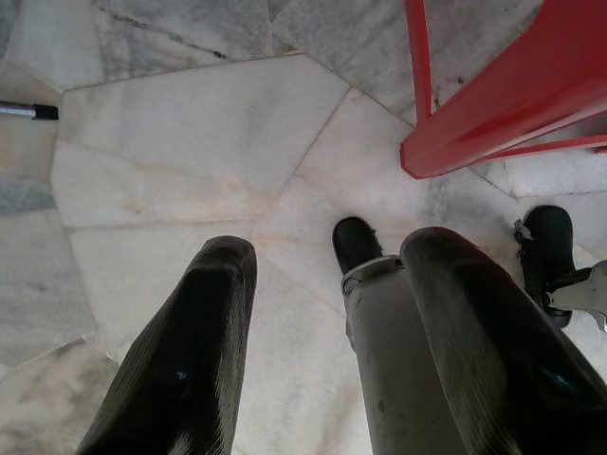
Q: Let me know the depth of pixel (464,214). Measure in mm. A rough figure will do. Format: JSON
A: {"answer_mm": 623}
Q: Let me know the depth of pixel (289,31). Measure in mm. A rough figure will do. Format: JSON
A: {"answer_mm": 616}
Q: Let me know the depth of pixel (49,44). Measure in mm. A rough figure will do. Format: JSON
A: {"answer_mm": 653}
Q: Let me know the depth of pixel (146,217). Measure in mm. A rough figure will do. Format: JSON
A: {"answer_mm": 667}
Q: Let me know the depth of pixel (42,156). Measure in mm. A rough figure will do. Format: JSON
A: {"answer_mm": 675}
Q: Let me know the depth of pixel (518,241). Measure in mm. A rough figure will do. Format: JSON
A: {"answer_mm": 622}
